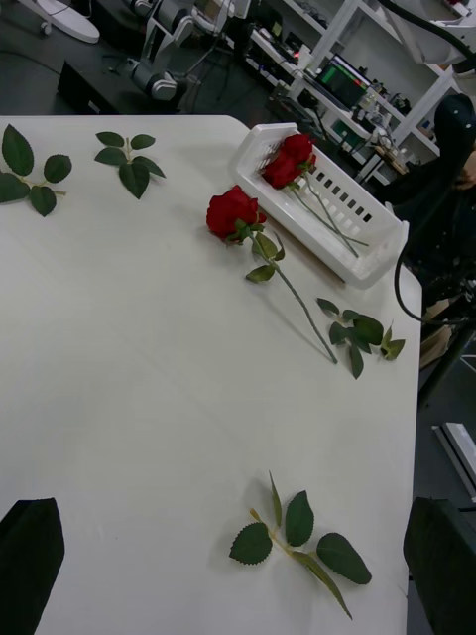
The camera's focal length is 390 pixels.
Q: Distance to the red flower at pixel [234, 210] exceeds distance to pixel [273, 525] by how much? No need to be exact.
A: 9 in
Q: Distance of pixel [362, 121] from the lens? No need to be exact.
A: 109 in
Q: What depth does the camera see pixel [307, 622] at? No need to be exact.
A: 12 in
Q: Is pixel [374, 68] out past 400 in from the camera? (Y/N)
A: N
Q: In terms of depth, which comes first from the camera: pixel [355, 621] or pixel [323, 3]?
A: pixel [355, 621]
